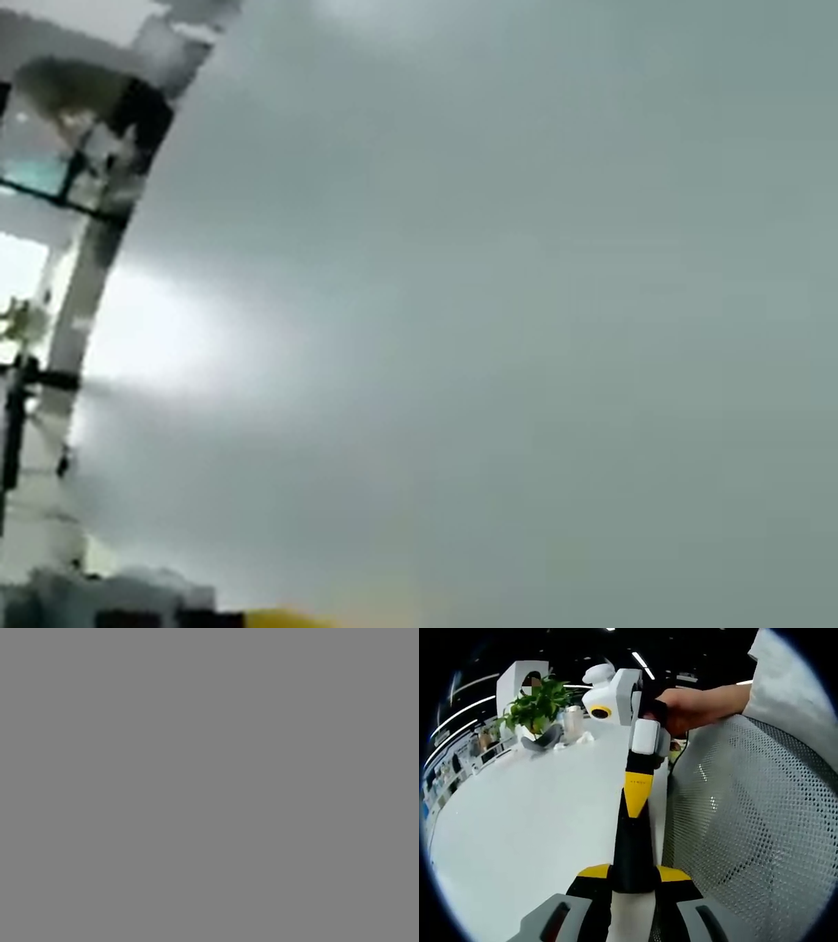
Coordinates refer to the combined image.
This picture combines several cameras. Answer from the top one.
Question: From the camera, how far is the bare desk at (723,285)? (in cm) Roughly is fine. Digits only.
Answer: 13

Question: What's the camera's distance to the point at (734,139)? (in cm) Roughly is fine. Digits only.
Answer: 14

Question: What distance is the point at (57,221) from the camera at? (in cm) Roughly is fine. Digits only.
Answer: 316

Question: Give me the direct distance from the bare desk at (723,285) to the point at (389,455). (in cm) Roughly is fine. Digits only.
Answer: 12

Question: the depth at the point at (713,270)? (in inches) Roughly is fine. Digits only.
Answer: 5

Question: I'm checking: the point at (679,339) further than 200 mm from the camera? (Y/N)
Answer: N

